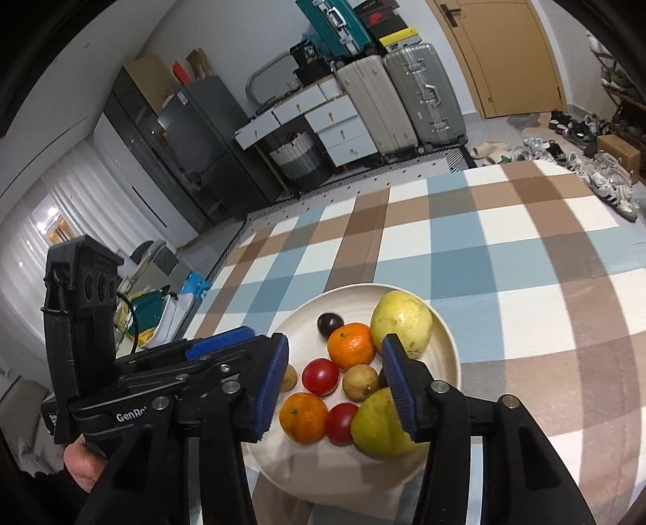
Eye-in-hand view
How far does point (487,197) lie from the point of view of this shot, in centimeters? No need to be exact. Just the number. 27
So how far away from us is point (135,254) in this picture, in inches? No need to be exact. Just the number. 58
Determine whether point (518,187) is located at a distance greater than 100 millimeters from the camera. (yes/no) Yes.
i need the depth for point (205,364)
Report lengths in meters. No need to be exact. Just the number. 0.12
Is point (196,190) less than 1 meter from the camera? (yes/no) No.
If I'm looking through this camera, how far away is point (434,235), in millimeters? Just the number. 278
